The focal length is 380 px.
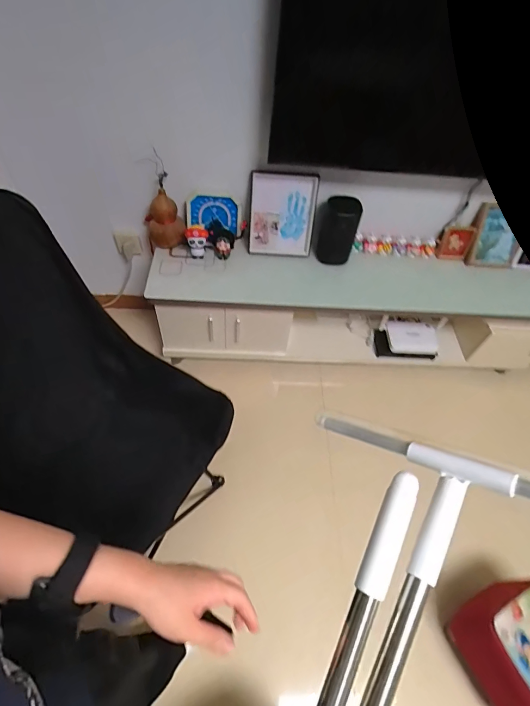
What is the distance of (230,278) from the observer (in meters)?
1.448

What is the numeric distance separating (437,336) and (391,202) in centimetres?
57.8

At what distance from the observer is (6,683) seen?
0.208 meters

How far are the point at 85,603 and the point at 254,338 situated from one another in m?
1.174

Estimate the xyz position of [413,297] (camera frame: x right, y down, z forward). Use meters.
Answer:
(0.584, -0.221, 1.492)

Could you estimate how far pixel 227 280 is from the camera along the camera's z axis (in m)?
1.446

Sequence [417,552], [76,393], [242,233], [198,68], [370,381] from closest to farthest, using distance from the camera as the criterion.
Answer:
[417,552] → [198,68] → [76,393] → [242,233] → [370,381]

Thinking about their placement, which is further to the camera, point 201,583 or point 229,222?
point 229,222

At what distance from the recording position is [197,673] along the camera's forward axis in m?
1.044

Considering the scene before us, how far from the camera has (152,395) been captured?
106.6 cm

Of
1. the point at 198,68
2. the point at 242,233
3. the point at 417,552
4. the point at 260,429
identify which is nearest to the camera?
the point at 417,552

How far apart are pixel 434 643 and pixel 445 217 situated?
139.5cm

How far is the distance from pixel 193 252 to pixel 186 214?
0.460 feet

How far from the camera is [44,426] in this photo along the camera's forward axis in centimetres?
101.1

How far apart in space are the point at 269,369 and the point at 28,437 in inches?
34.69

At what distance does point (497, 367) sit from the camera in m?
1.576

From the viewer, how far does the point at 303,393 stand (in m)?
1.599

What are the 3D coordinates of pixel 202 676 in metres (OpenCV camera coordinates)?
(-0.172, 0.891, 1.041)

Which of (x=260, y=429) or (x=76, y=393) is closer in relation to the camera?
(x=76, y=393)

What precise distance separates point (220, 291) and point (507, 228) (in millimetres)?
1061

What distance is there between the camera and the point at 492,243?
140.3cm

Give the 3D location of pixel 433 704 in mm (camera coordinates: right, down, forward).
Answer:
(483, 1006, 1082)
